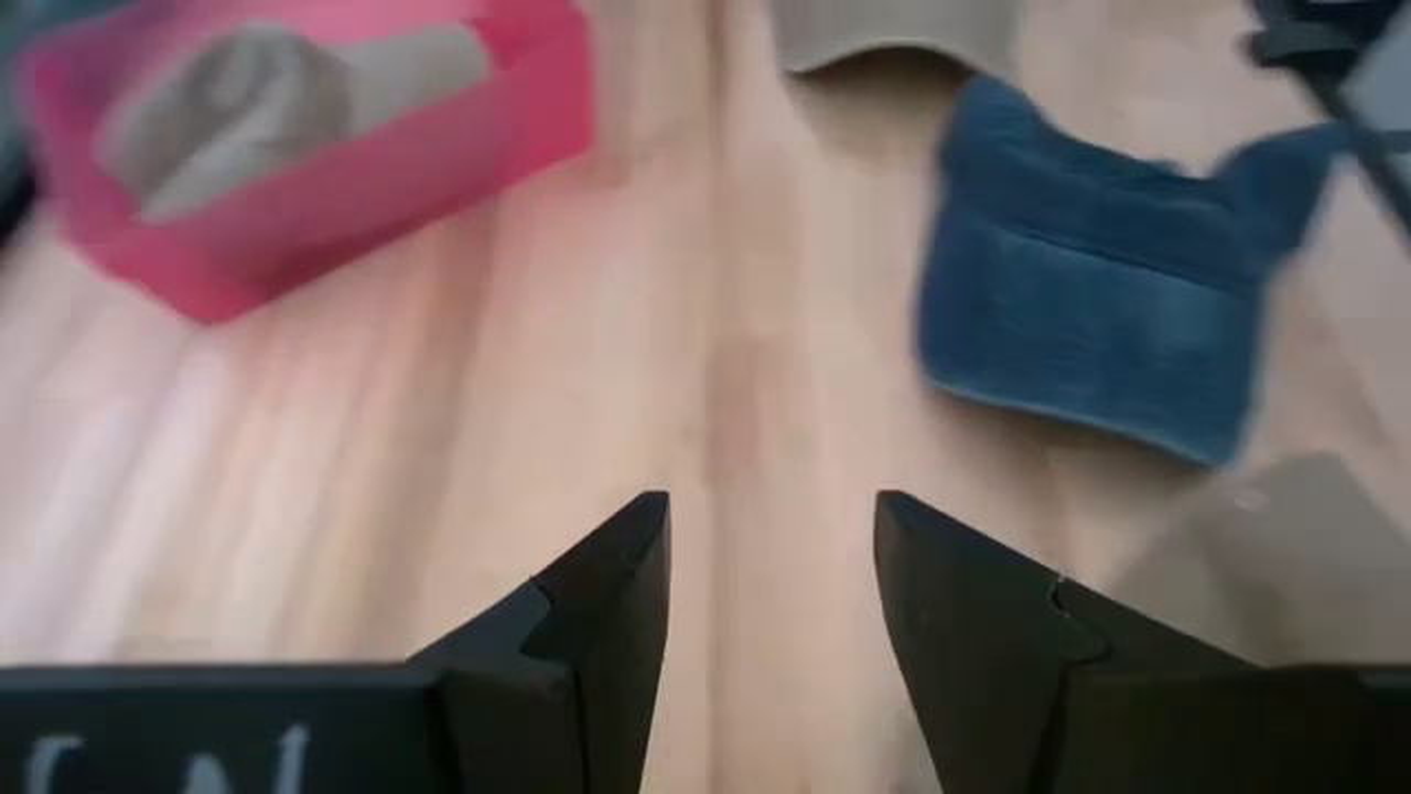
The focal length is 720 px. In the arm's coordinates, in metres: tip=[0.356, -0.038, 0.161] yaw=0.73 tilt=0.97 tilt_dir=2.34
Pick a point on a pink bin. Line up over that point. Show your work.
Pink bin: pixel (217, 261)
Where the gripper would land: (776, 740)
Gap right in the picture ~ -0.247 m
Gap up in the picture ~ 0.196 m
Picture right, in the arm's axes = (cos(yaw), sin(yaw)) = (cos(0.73), sin(0.73)) = (0.745, 0.667)
Picture up, in the arm's axes = (-sin(yaw), cos(yaw)) = (-0.667, 0.745)
Move = gap right * picture right + gap up * picture up = -0.247 * (0.745, 0.667) + 0.196 * (-0.667, 0.745) = (-0.315, -0.019) m
New position = tip + move = (0.356, -0.038) + (-0.315, -0.019) = (0.041, -0.057) m
Distance to move = sqrt((-0.315)**2 + (-0.019)**2) = 0.316 m
Lined up before moving (within 0.02 m)? 0.316 >= 0.02, so no
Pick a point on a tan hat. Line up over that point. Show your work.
Tan hat: pixel (830, 31)
Where the gripper would land: (776, 740)
Gap right in the picture ~ 0.049 m
Gap up in the picture ~ 0.355 m
Picture right, in the arm's axes = (cos(yaw), sin(yaw)) = (cos(0.73), sin(0.73)) = (0.745, 0.667)
Picture up, in the arm's axes = (-sin(yaw), cos(yaw)) = (-0.667, 0.745)
Move = gap right * picture right + gap up * picture up = 0.049 * (0.745, 0.667) + 0.355 * (-0.667, 0.745) = (-0.200, 0.297) m
New position = tip + move = (0.356, -0.038) + (-0.200, 0.297) = (0.156, 0.259) m
Distance to move = sqrt((-0.200)**2 + 0.297**2) = 0.358 m
Lined up before moving (within 0.02 m)? 0.358 >= 0.02, so no
